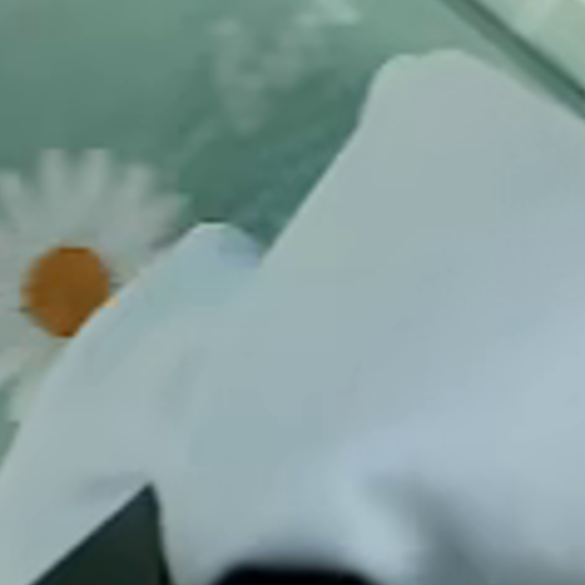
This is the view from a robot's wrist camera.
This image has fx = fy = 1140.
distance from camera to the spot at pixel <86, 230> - 485 millimetres.
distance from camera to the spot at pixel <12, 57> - 480 millimetres.
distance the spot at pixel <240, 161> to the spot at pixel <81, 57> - 81 millimetres.
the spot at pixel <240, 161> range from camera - 478 millimetres.
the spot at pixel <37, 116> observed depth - 482 millimetres.
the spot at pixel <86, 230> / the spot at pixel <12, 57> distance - 81 millimetres.
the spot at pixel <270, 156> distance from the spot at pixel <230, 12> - 62 millimetres.
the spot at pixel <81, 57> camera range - 478 millimetres.
